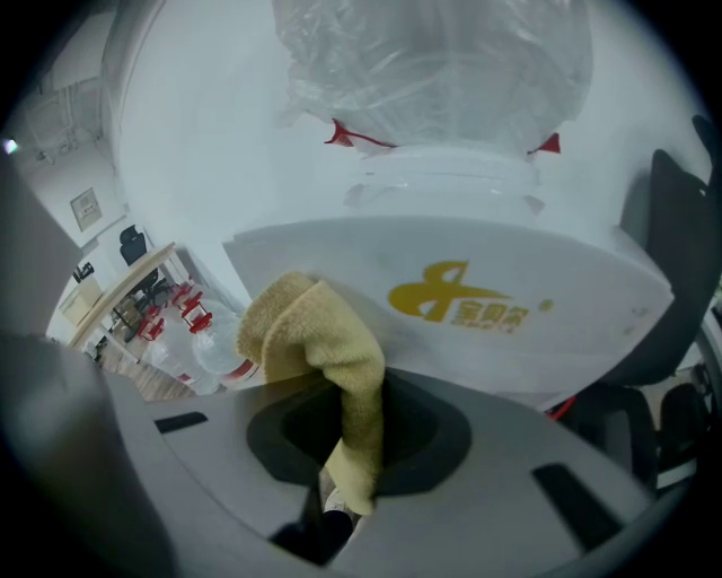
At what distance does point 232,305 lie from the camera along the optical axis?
3.339ft

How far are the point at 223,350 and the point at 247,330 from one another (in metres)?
0.729

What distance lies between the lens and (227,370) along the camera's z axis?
575 millimetres

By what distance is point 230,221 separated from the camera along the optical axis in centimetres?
47.7

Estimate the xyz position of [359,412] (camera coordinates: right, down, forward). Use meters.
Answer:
(-0.003, 0.071, 0.083)

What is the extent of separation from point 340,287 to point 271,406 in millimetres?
65

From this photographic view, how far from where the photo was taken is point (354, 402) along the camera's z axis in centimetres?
8.3

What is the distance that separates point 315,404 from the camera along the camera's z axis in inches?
2.69

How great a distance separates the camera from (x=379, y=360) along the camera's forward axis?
88 millimetres

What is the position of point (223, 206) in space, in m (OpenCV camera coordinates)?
(-0.462, -0.264, 0.443)

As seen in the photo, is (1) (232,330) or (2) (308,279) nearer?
(2) (308,279)

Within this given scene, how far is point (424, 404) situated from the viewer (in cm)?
6.1

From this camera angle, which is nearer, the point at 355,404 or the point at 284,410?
the point at 284,410

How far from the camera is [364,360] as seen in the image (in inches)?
3.34

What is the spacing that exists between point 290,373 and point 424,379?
75 millimetres

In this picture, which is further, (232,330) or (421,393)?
(232,330)

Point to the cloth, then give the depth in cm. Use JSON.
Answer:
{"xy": [326, 338], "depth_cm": 8.4}
